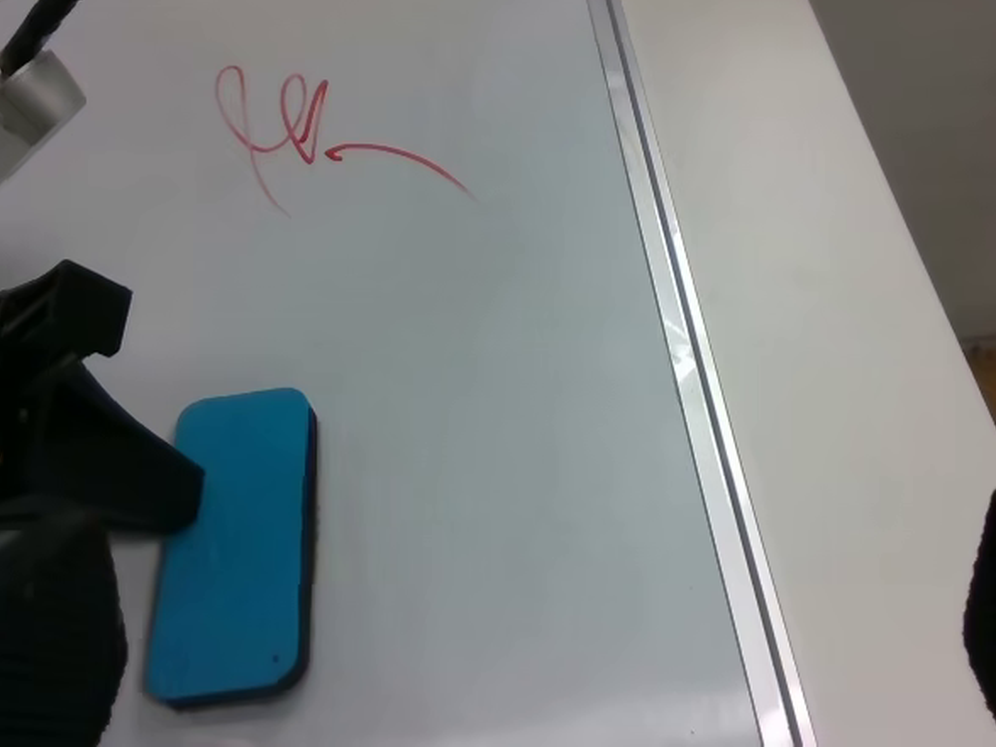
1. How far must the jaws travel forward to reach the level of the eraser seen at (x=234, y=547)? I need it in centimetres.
about 23.0 cm
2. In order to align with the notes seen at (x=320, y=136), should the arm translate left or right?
left
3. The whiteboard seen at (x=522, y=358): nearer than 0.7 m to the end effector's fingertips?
yes
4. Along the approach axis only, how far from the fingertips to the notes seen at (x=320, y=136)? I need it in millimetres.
about 433 mm
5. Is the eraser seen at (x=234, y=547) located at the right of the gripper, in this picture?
no
